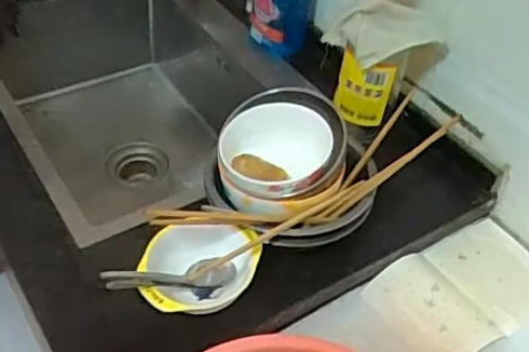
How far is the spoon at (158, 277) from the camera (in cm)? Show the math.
Edges: (99, 275), (235, 273)
Real span parallel to the image plane: about 14.5 cm
Apparent span = sqrt((235 - 99)^2 + (275 - 273)^2) = 136 px
Focal length: about 630 px
Depth = focal length * real span / apparent span = 630 * 14.5 / 136 = 67.2 cm
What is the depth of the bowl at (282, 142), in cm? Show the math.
Edges: (215, 151), (346, 151)
Real span parallel to the image plane: about 15.4 cm
Apparent span = 346 - 215 = 131 px
Depth = focal length * real span / apparent span = 630 * 15.4 / 131 = 74.1 cm
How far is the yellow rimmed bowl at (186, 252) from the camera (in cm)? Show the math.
Edges: (136, 269), (256, 269)
Real span parallel to the image plane: about 13.0 cm
Apparent span = 256 - 136 = 120 px
Depth = focal length * real span / apparent span = 630 * 13.0 / 120 = 68.2 cm
